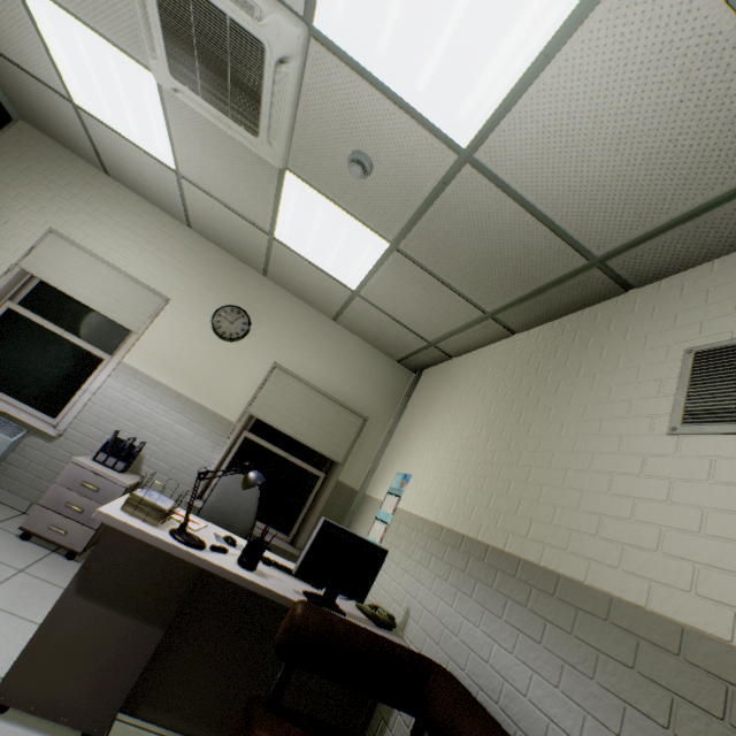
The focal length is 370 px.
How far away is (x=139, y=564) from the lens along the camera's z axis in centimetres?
183

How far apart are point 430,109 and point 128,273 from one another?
3722mm

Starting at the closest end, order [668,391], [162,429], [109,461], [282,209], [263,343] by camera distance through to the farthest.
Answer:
[668,391] < [282,209] < [109,461] < [162,429] < [263,343]

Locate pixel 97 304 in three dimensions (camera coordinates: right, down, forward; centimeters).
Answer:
(-285, -67, 388)

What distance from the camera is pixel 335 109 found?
6.97ft

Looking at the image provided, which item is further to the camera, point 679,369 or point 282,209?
point 282,209

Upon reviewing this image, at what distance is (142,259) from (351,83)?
10.9ft

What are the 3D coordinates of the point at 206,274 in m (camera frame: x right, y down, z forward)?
(-1.92, -1.11, 4.36)

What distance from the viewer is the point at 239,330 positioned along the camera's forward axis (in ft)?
14.2

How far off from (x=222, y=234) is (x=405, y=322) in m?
2.27

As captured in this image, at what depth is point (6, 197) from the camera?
3836 mm

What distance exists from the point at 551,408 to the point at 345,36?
7.52ft

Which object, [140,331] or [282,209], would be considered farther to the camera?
[140,331]

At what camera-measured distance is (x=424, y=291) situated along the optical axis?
10.7ft

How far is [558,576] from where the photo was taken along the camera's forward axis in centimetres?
166

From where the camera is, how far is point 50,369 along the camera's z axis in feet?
12.4

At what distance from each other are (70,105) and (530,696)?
17.4 ft

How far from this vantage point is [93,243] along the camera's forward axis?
4027 mm

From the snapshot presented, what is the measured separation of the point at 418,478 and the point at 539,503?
1.43m

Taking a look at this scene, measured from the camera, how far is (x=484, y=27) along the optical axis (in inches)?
58.7

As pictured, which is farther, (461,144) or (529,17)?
(461,144)

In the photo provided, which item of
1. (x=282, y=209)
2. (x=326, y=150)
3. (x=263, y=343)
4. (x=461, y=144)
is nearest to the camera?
(x=461, y=144)

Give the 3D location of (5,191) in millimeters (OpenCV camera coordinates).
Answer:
(-3788, -1843, 3842)
